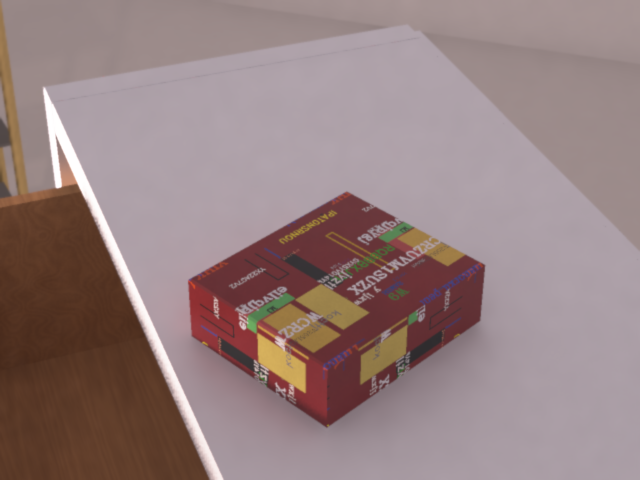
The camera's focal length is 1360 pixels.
What's the distance from my viewpoint to the box near [336, 305]? In inches, please. Answer: approx. 19.1 inches
How far back from the lens is the point at [101, 174]? In inches, please. Answer: approx. 24.0 inches
depth from camera for the point at [275, 331]
In inches, please. Answer: approx. 18.6 inches
Can you measure the point at [638, 154] to the point at [634, 107]? In inches, please. Answer: approx. 10.0 inches
